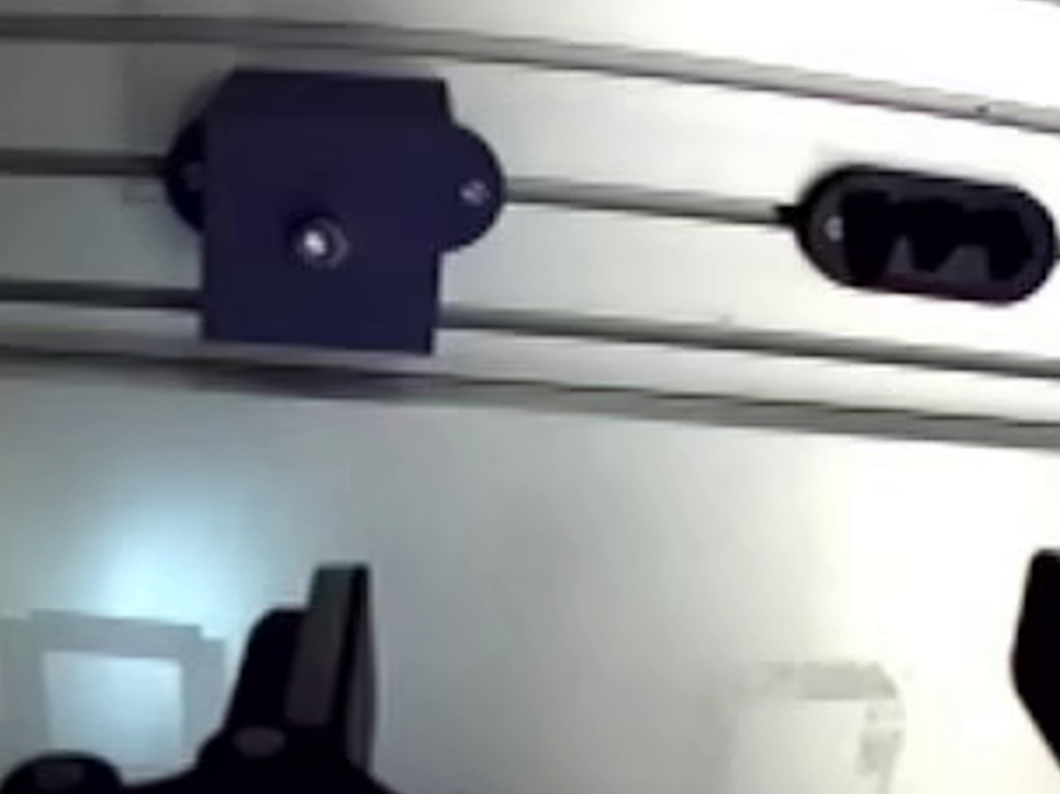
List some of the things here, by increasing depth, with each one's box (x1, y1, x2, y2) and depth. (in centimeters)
1. dark blue square block: [168, 70, 504, 353], 40.2 cm
2. black oval plastic part: [791, 168, 1060, 304], 46.5 cm

